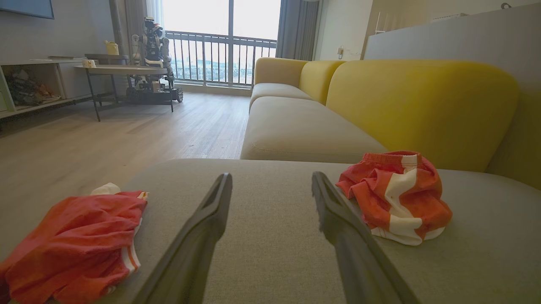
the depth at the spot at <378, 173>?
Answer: 327 mm
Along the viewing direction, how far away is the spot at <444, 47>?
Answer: 979 mm
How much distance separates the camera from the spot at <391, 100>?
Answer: 870 mm
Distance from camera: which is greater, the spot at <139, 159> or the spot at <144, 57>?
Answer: the spot at <144, 57>
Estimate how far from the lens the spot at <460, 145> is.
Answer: 687 mm
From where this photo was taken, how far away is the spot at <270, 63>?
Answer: 2788 mm
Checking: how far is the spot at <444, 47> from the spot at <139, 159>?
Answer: 1794 mm
